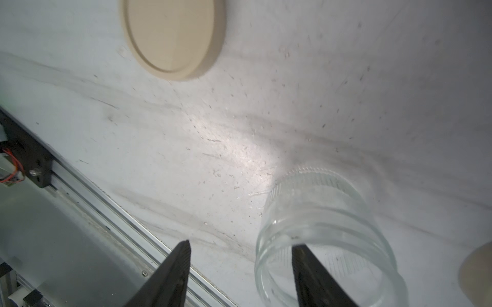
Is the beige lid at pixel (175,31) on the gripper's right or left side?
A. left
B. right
A.
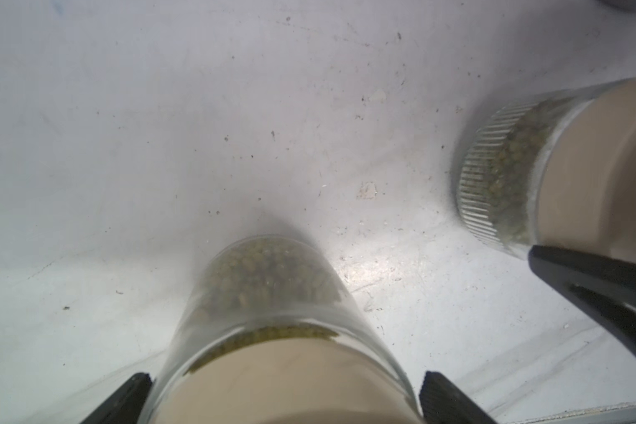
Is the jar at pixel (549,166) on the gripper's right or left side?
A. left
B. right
B.
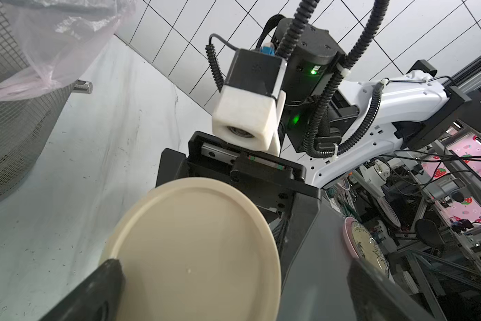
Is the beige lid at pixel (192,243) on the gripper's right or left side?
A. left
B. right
A.
